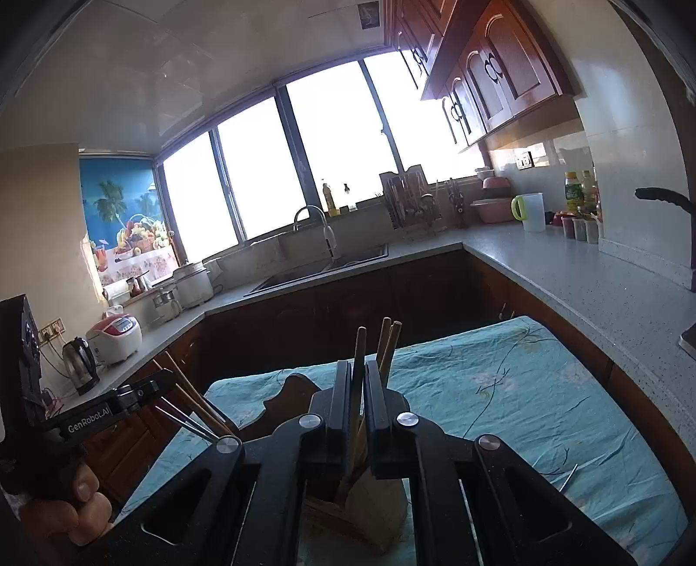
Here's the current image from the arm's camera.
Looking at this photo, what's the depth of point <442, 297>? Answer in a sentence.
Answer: The depth of point <442, 297> is 46.8 inches.
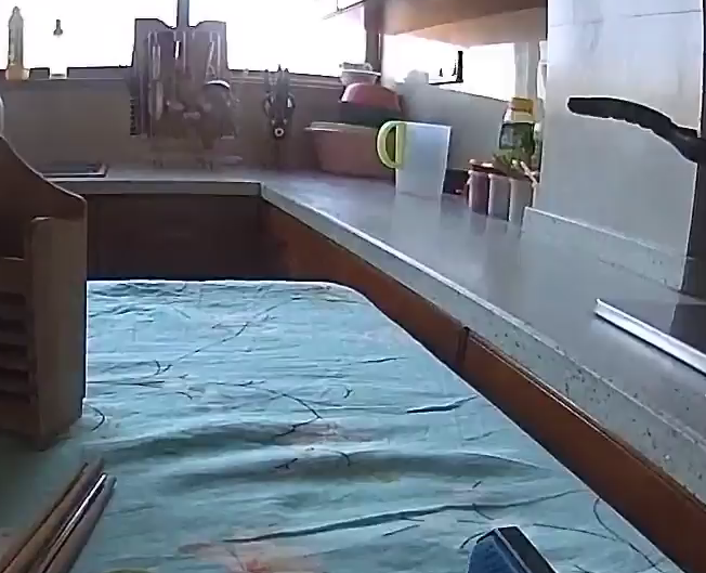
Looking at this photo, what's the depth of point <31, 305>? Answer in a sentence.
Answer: The depth of point <31, 305> is 13.3 inches.
